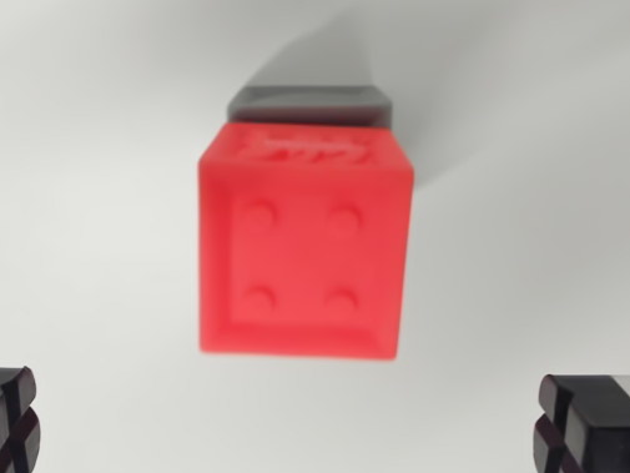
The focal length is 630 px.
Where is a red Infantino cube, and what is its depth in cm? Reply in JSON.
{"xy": [307, 205], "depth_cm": 16.3}
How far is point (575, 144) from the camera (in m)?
0.261
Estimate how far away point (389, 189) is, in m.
0.161
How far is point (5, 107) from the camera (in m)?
0.261
